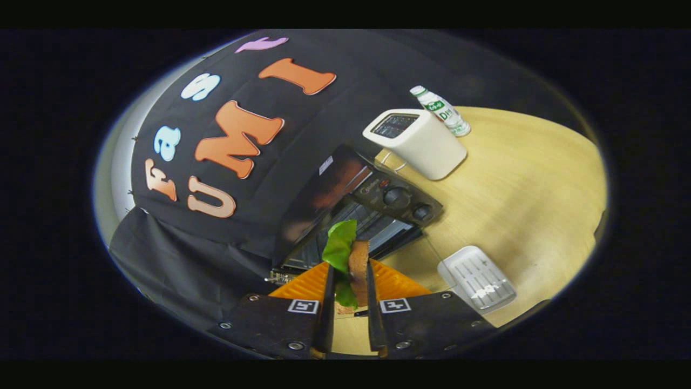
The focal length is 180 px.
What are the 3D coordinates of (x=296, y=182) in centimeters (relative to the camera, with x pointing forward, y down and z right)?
(71.7, -9.0, -22.7)

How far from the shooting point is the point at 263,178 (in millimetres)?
669

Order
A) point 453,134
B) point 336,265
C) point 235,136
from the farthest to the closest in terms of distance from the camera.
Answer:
point 235,136 → point 453,134 → point 336,265

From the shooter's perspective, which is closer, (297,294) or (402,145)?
(297,294)

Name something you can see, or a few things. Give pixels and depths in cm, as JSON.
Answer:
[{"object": "toaster oven", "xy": [378, 189], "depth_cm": 22.9}, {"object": "sandwich", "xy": [358, 265], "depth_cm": 13.6}]

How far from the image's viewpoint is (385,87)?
1.761ft

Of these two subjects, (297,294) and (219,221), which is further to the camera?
(219,221)

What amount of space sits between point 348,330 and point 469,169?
51.0cm

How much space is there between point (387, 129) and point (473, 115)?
282 mm

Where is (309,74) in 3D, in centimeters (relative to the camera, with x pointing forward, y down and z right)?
(45.5, -51.4, -14.5)

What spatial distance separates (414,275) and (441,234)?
0.103 m

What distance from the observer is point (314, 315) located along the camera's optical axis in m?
0.062

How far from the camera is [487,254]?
207mm

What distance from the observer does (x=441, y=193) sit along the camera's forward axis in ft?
1.144

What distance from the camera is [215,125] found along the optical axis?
18.40 inches

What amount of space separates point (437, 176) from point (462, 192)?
0.231 feet

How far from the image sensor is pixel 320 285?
3.96 inches

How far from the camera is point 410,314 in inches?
2.37
